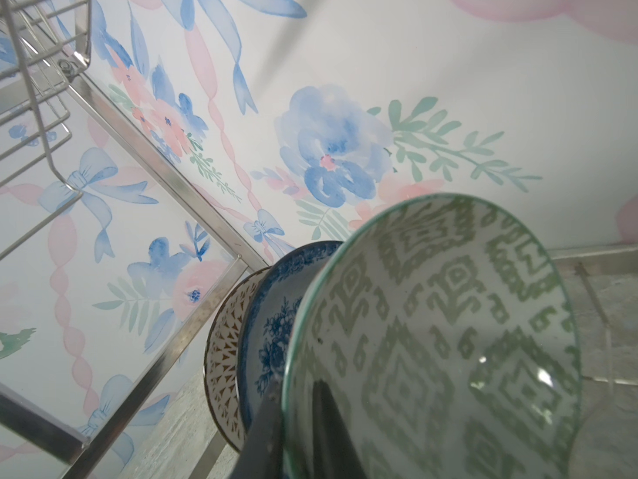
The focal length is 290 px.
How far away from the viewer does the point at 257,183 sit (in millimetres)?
459

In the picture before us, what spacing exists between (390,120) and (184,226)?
20.25 inches

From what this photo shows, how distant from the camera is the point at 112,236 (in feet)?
1.780

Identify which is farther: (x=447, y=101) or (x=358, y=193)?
(x=358, y=193)

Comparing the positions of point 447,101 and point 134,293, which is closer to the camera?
point 447,101

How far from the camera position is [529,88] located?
0.193m

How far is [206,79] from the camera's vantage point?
1.163 feet

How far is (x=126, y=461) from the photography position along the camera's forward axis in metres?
0.521

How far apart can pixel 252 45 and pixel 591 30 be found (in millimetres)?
256

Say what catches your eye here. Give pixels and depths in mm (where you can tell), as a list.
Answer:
- green-grey bowl (437, 346)
- blue floral bowl (274, 331): 159 mm

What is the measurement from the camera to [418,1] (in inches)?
7.55

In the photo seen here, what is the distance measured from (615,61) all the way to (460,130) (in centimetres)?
8.5

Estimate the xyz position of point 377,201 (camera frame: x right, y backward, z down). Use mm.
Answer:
(65, -337, -41)

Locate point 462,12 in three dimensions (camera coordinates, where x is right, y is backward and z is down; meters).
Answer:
(0.088, -0.184, -0.131)

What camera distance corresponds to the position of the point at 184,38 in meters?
0.326

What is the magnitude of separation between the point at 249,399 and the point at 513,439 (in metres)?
0.114

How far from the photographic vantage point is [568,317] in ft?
0.429

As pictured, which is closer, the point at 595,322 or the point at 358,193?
the point at 595,322
